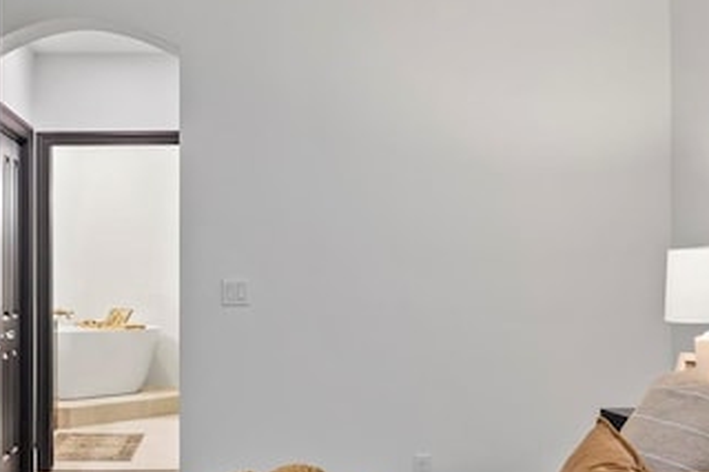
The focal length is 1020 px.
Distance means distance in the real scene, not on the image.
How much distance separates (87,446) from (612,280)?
12.8 feet

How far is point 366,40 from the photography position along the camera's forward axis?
446 centimetres

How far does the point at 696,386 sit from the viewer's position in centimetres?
237

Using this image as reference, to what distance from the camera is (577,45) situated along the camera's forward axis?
15.1ft

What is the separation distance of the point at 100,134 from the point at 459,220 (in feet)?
8.73

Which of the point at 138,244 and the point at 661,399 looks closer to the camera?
the point at 661,399

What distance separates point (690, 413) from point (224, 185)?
2.50 metres

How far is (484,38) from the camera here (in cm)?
453

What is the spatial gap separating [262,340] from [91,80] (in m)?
2.63

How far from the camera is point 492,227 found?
14.8 feet

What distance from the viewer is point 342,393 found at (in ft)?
14.4

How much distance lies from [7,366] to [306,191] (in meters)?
2.32

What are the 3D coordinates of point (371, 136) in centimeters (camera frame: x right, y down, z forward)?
(7, -43, 444)

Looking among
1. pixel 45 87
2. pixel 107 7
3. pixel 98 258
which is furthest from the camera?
pixel 98 258

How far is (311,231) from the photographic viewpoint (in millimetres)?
4394

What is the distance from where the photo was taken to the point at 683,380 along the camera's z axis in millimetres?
2592

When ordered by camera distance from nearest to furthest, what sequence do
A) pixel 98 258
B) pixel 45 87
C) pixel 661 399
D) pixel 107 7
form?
pixel 661 399
pixel 107 7
pixel 45 87
pixel 98 258

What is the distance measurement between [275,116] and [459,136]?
80 cm

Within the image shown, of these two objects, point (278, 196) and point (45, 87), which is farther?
point (45, 87)

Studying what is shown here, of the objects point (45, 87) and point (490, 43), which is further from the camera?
point (45, 87)

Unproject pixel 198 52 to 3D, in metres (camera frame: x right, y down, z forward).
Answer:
(-0.67, -0.79, 4.36)

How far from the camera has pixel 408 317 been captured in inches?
175

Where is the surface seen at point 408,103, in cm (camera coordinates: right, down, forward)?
(23, -57, 448)
